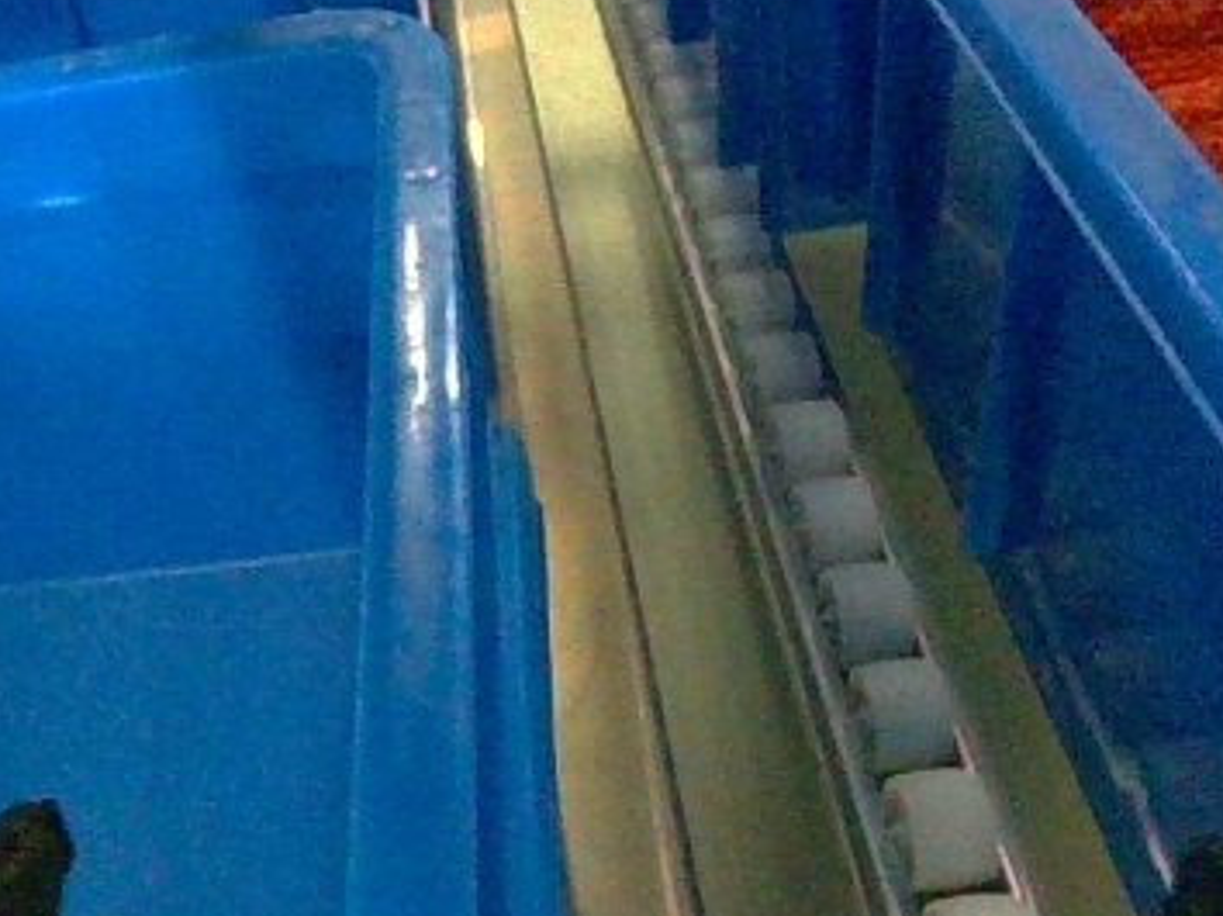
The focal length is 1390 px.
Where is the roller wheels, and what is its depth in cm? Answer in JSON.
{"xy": [896, 706], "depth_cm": 36.9}
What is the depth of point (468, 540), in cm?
19.4
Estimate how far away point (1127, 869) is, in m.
0.325
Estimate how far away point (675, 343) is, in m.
0.488
